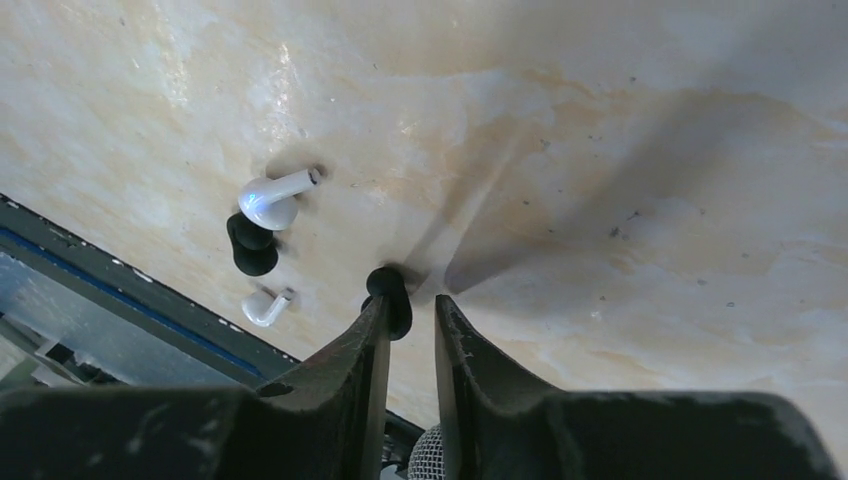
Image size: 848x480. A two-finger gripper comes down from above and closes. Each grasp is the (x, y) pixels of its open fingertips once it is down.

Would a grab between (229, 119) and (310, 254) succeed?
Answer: Yes

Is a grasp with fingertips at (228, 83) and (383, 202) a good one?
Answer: No

